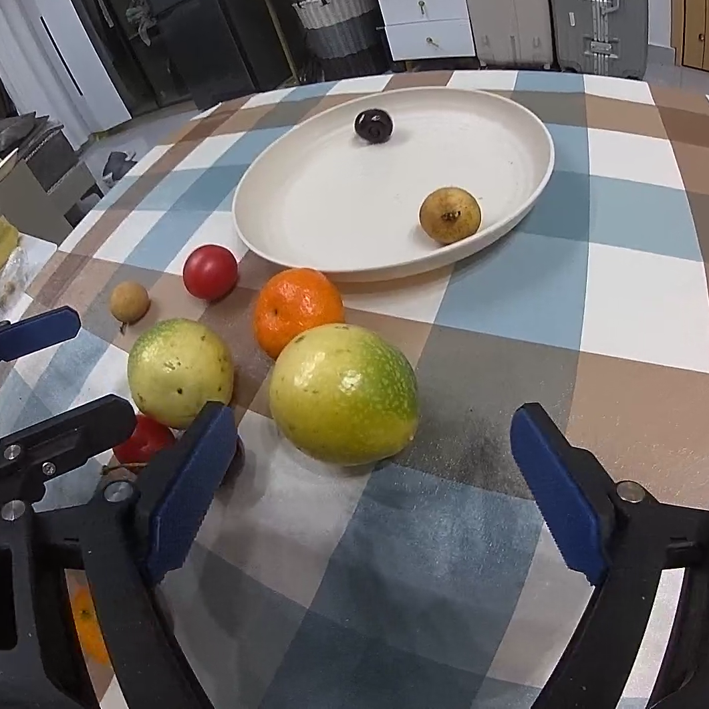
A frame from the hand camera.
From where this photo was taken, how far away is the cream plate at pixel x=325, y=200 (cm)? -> 25.8 centimeters
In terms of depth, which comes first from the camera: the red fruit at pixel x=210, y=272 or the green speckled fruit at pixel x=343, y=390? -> The green speckled fruit
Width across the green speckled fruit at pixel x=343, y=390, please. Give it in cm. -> 4.7 centimeters
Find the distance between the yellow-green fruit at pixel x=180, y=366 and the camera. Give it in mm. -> 144 millimeters
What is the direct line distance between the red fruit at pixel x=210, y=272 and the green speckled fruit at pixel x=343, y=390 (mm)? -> 129 millimeters
